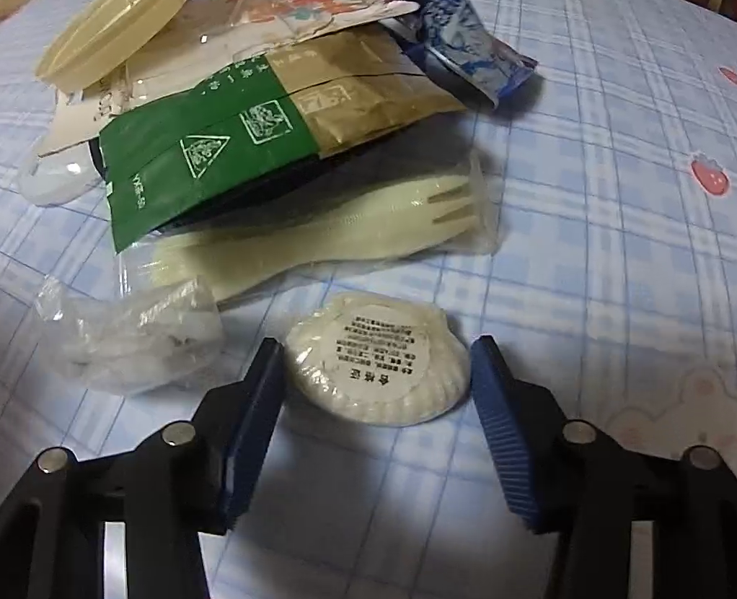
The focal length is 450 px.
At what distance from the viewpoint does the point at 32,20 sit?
1.187 ft

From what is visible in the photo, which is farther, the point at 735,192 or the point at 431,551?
the point at 735,192

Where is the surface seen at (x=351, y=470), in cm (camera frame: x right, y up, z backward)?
(-0.5, -4.8, -11.9)

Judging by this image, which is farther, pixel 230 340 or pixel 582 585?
pixel 230 340

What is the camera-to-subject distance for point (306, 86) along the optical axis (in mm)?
122

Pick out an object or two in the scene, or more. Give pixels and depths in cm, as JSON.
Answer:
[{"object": "wrapped plastic fork", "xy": [348, 224], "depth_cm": 14.2}, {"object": "white shell-shaped packet", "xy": [378, 361], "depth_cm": 11.7}, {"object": "blue checked tablecloth", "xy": [665, 81], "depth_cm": 21.4}, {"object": "blue wrapper", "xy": [450, 30], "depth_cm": 15.0}, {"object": "cream lid", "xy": [119, 18], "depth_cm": 12.4}]

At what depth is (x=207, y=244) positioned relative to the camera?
0.136m

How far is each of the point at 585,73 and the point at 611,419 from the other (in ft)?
0.658

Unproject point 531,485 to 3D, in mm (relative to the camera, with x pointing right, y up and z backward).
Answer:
(29, -35, -73)

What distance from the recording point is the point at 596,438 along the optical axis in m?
0.078

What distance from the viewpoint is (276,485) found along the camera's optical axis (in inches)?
4.62

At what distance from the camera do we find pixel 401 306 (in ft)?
0.427

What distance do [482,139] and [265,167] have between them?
11.2cm

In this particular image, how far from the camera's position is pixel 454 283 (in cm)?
14.8

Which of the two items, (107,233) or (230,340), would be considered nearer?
(230,340)

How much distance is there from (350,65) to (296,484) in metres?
0.129

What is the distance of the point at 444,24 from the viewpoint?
0.489 ft
